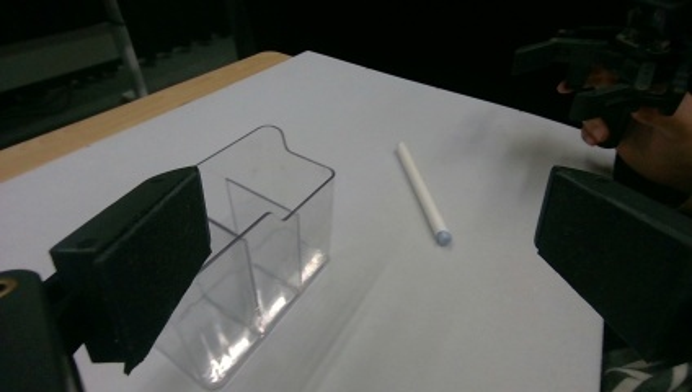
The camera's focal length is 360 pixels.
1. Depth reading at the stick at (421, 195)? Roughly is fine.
approximately 35 cm
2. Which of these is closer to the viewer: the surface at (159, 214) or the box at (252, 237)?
the surface at (159, 214)
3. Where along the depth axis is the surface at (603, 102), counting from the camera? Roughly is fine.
approximately 28 cm
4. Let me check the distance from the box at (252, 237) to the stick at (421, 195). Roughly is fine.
approximately 21 cm
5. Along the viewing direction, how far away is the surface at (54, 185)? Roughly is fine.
approximately 34 cm
